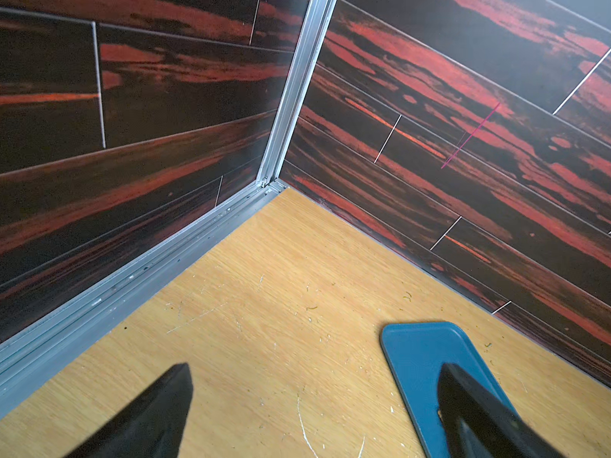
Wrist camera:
I want to know how far the spot at (210,58) is from the camera. I need it in centimetres. Answer: approx. 35.6 cm
What distance separates the spot at (481,108) from the camera? I need it in centimetres. Answer: approx. 47.2 cm
Give me the depth of the spot at (400,347). I need it in centimetres. Answer: approx. 43.9 cm
how far is it the spot at (390,256) to the spot at (467,20)
I need it in centimetres. Answer: approx. 44.2 cm
